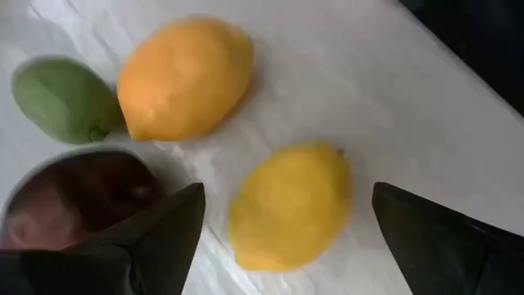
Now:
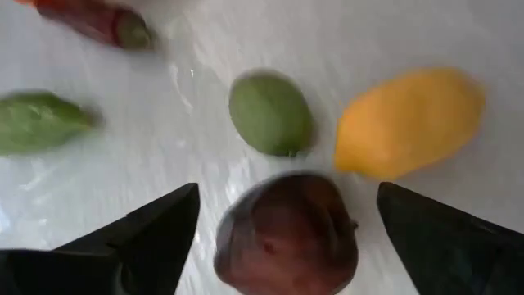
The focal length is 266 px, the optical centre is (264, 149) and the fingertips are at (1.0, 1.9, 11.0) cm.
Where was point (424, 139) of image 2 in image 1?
[180, 89]
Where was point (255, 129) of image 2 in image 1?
[42, 117]
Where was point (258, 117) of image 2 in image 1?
[40, 104]
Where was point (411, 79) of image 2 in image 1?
[164, 32]
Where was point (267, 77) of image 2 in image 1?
[42, 63]
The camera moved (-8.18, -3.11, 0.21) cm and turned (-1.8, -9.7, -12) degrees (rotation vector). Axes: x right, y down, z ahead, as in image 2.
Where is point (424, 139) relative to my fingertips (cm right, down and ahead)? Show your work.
In image 1: (180, 89)
Lens distortion: small
Without the rotation = (180, 89) rotated by (1.8, 9.7, 12) degrees = (241, 71)
Disparity in x = 241 − 424 = -183 px
Pixels from centre = 241 − 264 = -23 px
Depth = (focal length × move right − pixels from centre × move ahead) ÷ disparity = (266 × (-8.18) − (-23) × 0.21) ÷ (-183) = (-2175.88 − (-4.83)) ÷ (-183) = -2171.05 ÷ (-183) = 11.9 cm
Right of the camera = (x − centre x) × depth ÷ focal length = (424 − 264) × 11.9 ÷ 266 = 7.2 cm
Down from the camera = (y − centre y) × depth ÷ focal length = (139 − 149) × 11.9 ÷ 266 = -0.4 cm
From the fingertips = (right, down, depth) − fingertips = (7.2, -0.4, 11.9) − (1.0, 1.9, 11.0) = (6.2, -2.3, 0.9) cm
Between the fingers? no
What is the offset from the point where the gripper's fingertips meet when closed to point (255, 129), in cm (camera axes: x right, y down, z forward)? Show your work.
In image 1: (42, 117)
Lens distortion: small
Without the rotation = (42, 117) rotated by (1.8, 9.7, 12) degrees = (119, 76)
Disparity in x = 119 − 255 = -136 px
Pixels from centre = 119 − 264 = -145 px
Depth = (focal length × move right − pixels from centre × move ahead) ÷ disparity = (266 × (-8.18) − (-145) × 0.21) ÷ (-136) = (-2175.88 − (-30.45)) ÷ (-136) = -2145.43 ÷ (-136) = 15.8 cm
Right of the camera = (x − centre x) × depth ÷ focal length = (255 − 264) × 15.8 ÷ 266 = -0.5 cm
Down from the camera = (y − centre y) × depth ÷ focal length = (129 − 149) × 15.8 ÷ 266 = -1.2 cm
From the fingertips = (right, down, depth) − fingertips = (-0.5, -1.2, 15.8) − (1.0, 1.9, 11.0) = (-1.5, -3.1, 4.8) cm
Between the fingers? no
